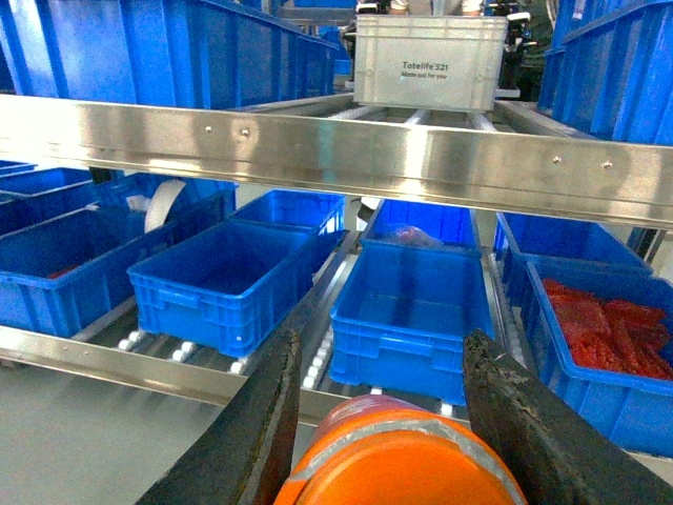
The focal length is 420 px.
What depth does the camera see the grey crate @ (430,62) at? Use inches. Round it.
43
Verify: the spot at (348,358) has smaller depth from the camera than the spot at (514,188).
No.
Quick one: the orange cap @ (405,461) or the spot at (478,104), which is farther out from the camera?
spot at (478,104)
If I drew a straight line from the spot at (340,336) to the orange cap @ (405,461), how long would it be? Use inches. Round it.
31
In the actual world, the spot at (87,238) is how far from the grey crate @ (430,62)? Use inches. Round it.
47
